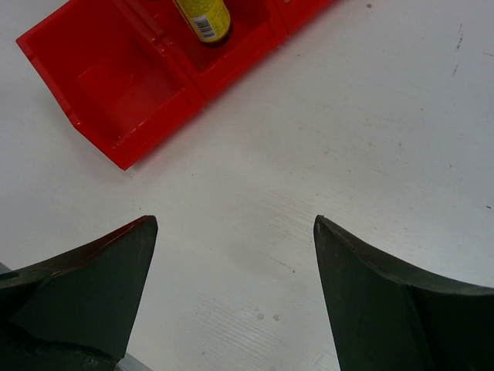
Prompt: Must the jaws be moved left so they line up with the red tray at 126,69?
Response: Yep.

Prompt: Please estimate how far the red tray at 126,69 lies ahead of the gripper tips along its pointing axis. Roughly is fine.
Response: Approx. 11 inches.

